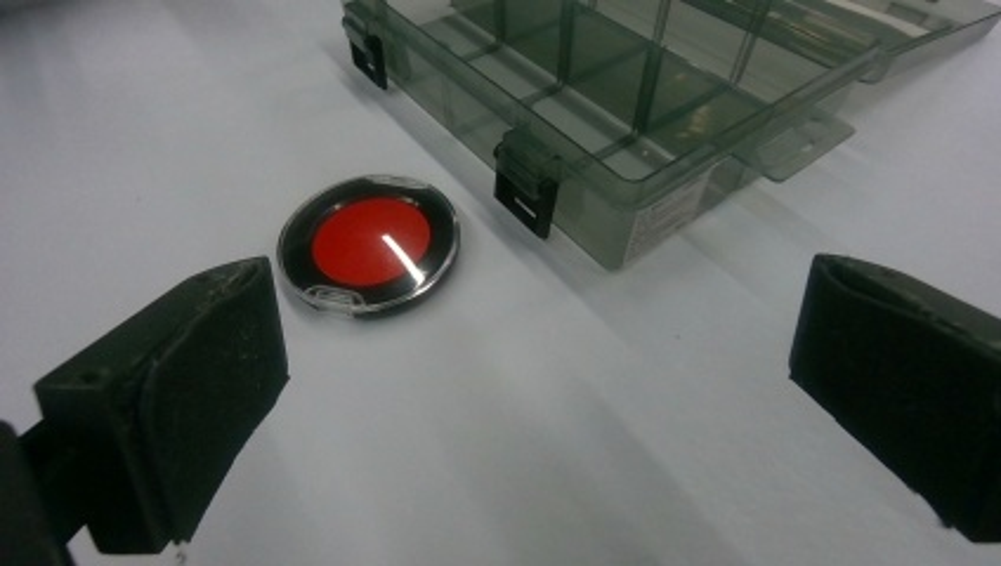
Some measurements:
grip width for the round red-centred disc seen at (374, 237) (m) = 0.040
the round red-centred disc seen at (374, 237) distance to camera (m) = 0.177
